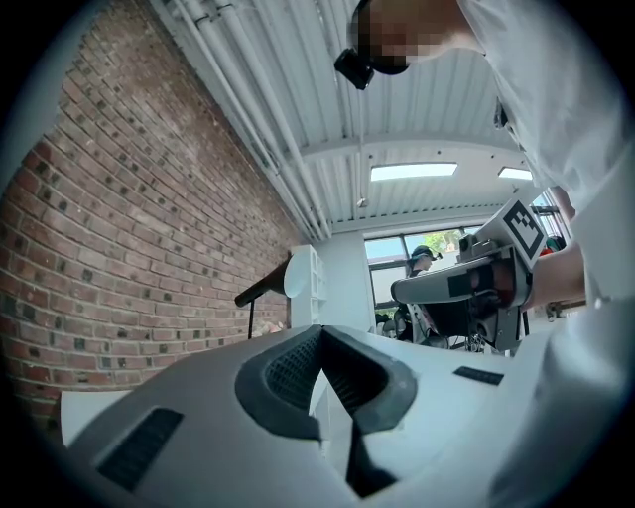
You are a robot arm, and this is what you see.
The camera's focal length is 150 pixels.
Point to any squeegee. I don't see the squeegee anywhere in the frame.
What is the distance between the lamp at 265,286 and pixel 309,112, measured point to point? ~6 ft
